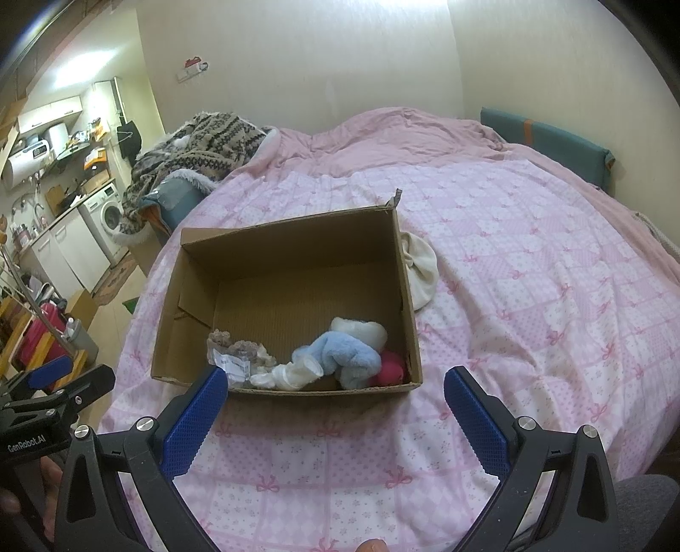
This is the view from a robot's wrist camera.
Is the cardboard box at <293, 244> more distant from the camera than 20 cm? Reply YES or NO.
YES
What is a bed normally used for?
A bed is normally used for sleeping or resting.
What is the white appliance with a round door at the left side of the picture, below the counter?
It is a front-loading washing machine.
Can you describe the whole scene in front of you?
An open cardboard box with a few soft items inside sits on a bed with a pink and white patterned cover. Gripper fingers with blue pads are visible in the foreground, and a patterned blanket is bunched up towards the back left. A kitchen area with white cabinets and appliances can be seen on the left.
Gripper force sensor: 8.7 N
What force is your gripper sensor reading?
8.7 N
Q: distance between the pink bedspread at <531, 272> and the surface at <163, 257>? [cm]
72.8 cm
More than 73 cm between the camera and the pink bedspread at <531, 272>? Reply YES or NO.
NO
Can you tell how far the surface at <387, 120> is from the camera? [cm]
123.0 cm
